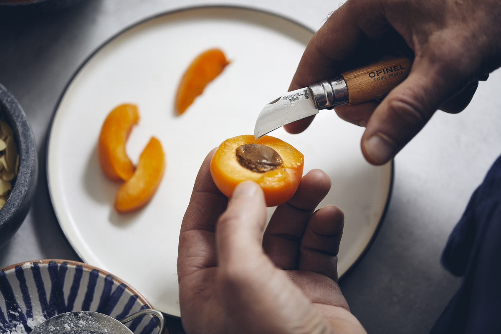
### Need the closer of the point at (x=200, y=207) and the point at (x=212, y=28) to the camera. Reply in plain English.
Should be the point at (x=200, y=207).

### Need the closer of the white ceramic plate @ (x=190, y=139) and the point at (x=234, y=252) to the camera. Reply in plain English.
Should be the point at (x=234, y=252).

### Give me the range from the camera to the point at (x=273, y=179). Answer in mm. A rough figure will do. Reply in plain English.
It's roughly 239 millimetres from the lens.

